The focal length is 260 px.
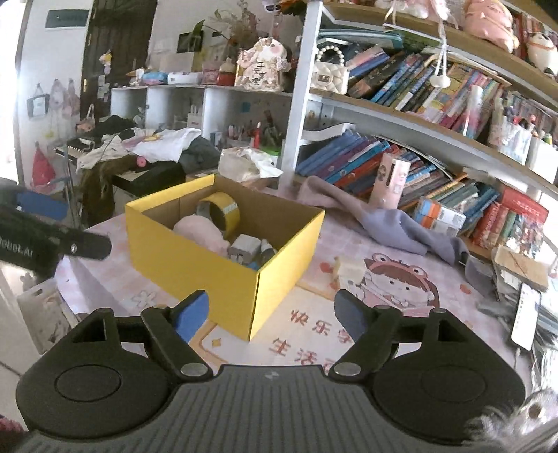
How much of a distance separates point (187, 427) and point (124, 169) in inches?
34.76

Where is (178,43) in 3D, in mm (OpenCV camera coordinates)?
(-495, -1025, 1076)

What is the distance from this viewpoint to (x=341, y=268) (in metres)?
0.438

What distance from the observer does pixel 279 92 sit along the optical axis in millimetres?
733

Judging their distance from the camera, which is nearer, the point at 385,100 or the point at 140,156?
the point at 385,100

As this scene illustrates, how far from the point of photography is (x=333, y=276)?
0.455m

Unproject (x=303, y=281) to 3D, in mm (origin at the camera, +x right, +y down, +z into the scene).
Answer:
(57, 85, 441)

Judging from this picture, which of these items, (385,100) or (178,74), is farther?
(178,74)

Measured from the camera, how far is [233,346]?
305mm

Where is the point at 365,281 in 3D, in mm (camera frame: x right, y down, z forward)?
(182, 95, 465)

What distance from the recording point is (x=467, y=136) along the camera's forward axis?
49.8cm

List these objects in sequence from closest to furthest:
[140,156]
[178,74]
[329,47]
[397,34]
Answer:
[397,34], [329,47], [140,156], [178,74]

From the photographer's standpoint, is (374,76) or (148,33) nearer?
(374,76)

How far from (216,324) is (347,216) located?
46.2 centimetres

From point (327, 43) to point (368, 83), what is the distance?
0.164m

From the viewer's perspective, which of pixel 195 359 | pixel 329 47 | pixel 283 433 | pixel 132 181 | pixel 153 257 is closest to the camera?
pixel 283 433

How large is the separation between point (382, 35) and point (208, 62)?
67.1 centimetres

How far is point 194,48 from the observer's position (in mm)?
1015

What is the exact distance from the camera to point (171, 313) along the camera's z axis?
0.317ft

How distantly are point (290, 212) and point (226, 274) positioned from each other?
207 millimetres

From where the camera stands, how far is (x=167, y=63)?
114.1 centimetres

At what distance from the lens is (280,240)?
48.0 centimetres

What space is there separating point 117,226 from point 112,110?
1161 millimetres
